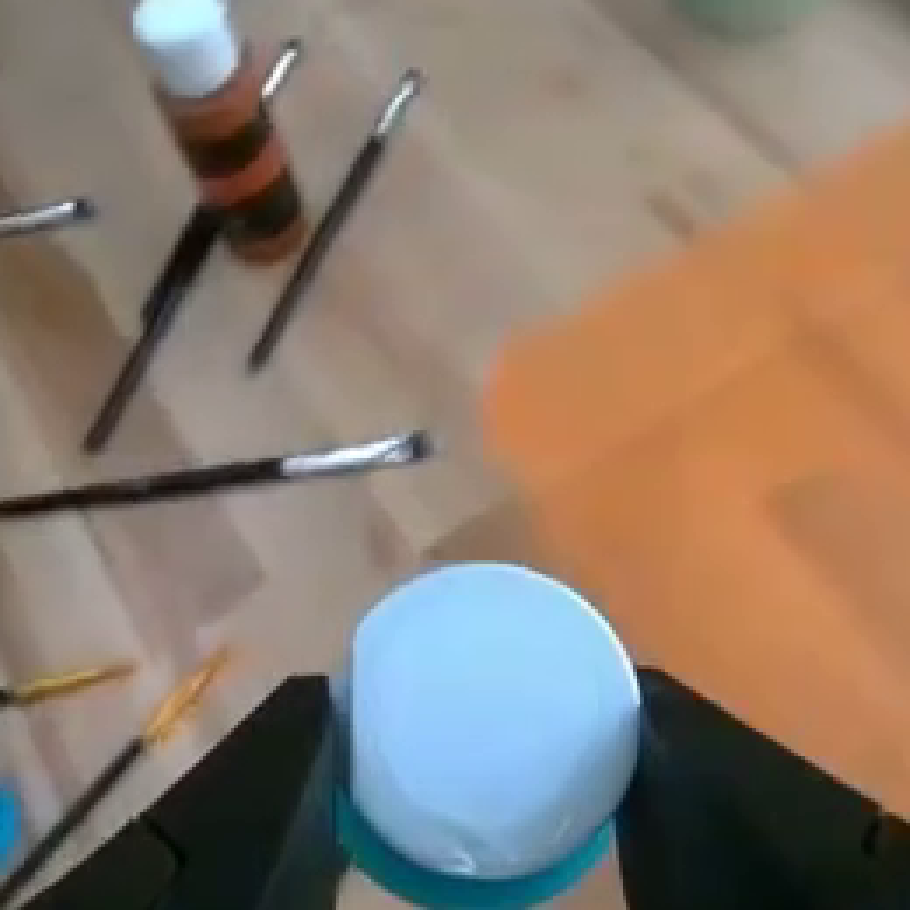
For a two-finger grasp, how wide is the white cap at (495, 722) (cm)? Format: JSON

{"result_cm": 2.4}

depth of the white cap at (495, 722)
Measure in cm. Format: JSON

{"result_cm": 9.3}

